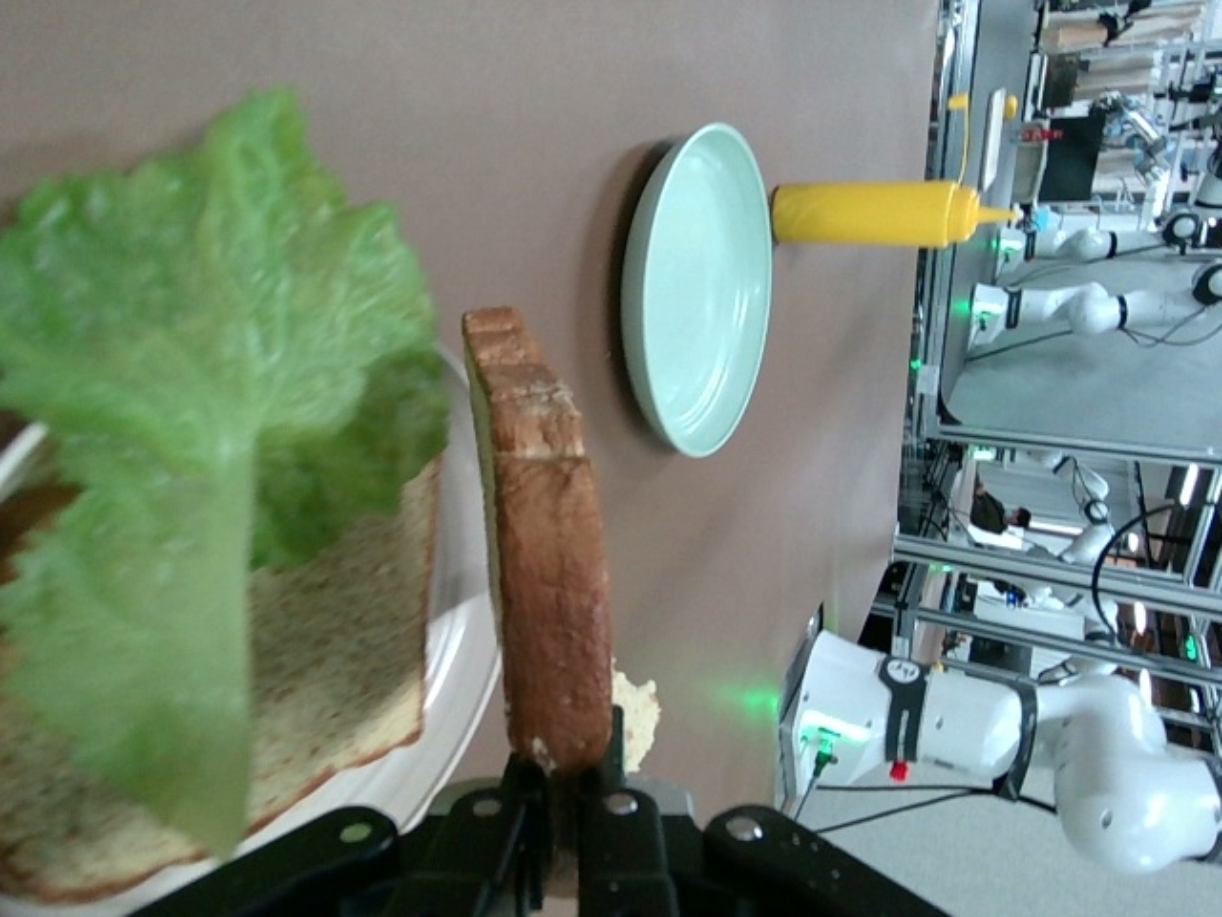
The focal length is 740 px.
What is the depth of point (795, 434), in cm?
76.8
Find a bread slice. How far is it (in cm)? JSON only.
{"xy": [541, 491], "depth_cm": 12.9}
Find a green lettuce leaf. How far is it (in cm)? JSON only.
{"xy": [218, 329], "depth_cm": 17.5}
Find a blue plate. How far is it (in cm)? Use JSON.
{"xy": [697, 258], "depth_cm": 47.3}
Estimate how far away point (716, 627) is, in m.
0.63
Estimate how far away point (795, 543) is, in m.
0.83
